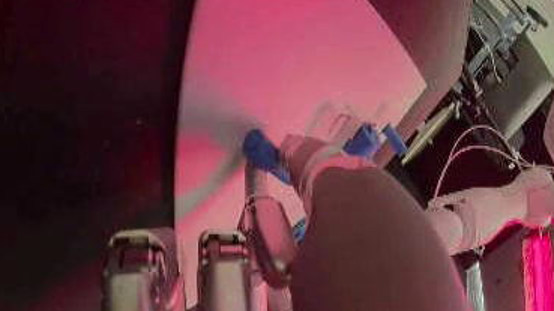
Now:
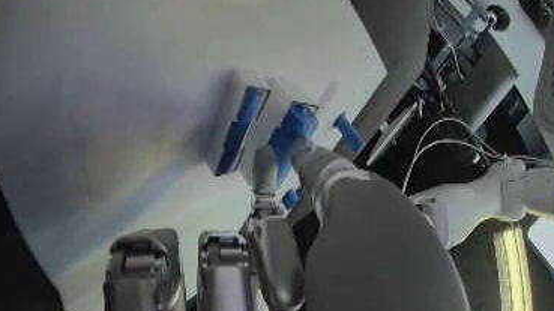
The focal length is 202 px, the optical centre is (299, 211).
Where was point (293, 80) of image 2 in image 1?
[360, 104]
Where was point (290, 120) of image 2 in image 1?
[360, 136]
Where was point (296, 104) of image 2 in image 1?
[365, 124]
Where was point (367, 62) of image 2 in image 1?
[411, 83]
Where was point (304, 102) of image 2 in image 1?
[369, 123]
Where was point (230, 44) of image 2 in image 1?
[331, 86]
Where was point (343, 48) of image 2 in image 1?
[395, 78]
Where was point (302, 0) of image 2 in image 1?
[374, 54]
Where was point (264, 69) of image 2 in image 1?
[345, 99]
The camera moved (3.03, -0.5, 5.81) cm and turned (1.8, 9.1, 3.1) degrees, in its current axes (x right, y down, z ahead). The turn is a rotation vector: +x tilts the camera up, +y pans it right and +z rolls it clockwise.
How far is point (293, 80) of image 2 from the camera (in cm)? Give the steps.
Same point in image 1: (360, 104)
Lens distortion: too large to triangulate
Depth ≈ 13.5 cm
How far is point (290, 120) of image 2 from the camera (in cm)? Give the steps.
Same point in image 1: (360, 136)
Lens distortion: too large to triangulate
Depth ≈ 12.4 cm
